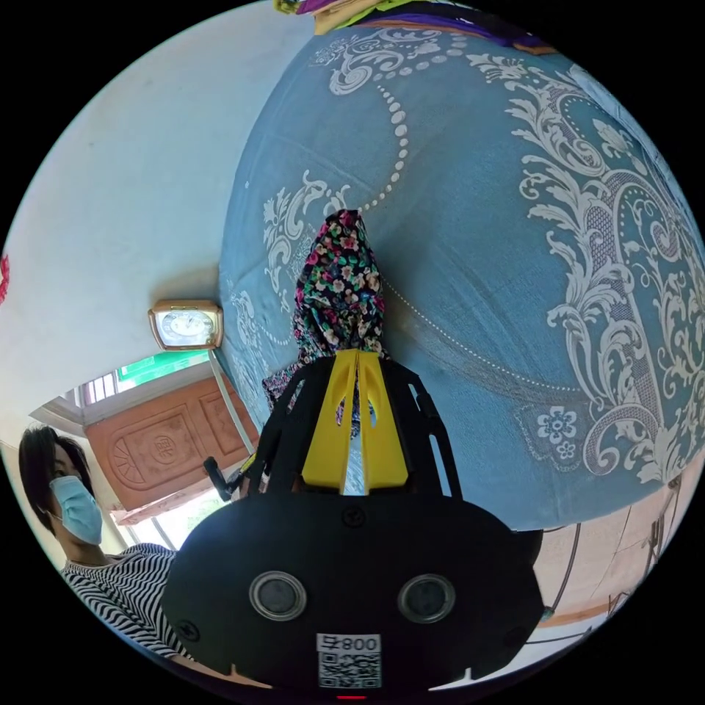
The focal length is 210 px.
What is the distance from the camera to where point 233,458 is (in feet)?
5.142

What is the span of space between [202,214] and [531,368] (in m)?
0.704

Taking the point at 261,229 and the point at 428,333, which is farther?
the point at 261,229

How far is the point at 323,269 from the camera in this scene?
0.134 meters

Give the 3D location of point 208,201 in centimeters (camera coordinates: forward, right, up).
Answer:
(35.9, -36.7, 40.4)

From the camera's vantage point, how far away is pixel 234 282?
48.1cm

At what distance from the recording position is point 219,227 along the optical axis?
0.450m

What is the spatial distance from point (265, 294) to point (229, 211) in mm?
311

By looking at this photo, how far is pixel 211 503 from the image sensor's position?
1923mm

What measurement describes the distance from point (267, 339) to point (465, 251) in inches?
15.70

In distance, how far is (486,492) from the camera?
0.150m

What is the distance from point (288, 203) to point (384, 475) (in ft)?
1.065

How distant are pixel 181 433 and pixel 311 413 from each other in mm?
1965

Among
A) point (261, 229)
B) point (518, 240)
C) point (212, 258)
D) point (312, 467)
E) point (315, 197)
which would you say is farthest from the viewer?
point (212, 258)

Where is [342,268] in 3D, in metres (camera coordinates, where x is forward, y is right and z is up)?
(0.134, -0.006, 0.062)

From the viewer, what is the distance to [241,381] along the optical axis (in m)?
0.763

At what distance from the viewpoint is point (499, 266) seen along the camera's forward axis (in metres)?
0.104

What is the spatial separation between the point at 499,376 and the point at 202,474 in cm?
213.8

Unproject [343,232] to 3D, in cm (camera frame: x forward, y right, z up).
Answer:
(12.3, -0.5, 8.4)

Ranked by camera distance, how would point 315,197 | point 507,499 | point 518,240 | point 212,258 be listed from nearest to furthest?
point 518,240
point 507,499
point 315,197
point 212,258

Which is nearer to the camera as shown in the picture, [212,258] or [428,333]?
[428,333]

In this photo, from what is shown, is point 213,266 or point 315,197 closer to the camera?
point 315,197

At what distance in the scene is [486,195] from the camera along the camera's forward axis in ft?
0.298
